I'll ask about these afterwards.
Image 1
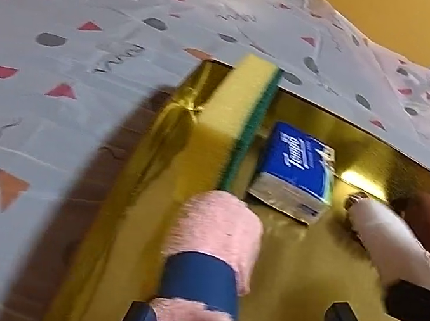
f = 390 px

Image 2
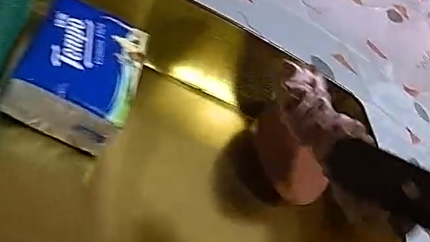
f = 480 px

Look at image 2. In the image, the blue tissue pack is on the left.
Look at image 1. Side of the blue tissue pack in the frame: right.
